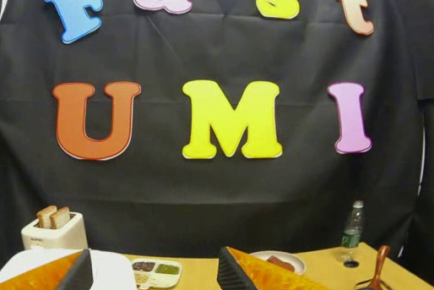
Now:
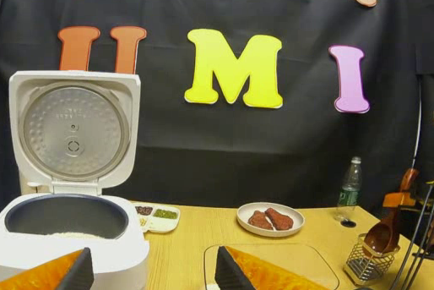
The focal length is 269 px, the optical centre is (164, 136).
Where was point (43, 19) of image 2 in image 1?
[37, 74]
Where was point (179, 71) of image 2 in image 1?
[176, 127]
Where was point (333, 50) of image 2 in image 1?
[332, 89]
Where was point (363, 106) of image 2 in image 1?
[365, 144]
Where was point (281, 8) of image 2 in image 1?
[277, 48]
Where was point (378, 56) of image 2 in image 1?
[378, 87]
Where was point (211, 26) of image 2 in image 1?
[206, 76]
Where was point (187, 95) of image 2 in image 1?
[186, 152]
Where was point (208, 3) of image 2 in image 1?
[201, 51]
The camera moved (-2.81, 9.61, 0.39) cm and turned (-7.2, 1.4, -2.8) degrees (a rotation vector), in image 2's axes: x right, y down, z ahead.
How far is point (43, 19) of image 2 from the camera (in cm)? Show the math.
Same point in image 1: (37, 74)
Lens distortion: too large to triangulate
Estimated depth ≈ 83.9 cm
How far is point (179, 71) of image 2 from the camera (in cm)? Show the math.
Same point in image 1: (176, 127)
Lens distortion: too large to triangulate
Estimated depth ≈ 87.0 cm
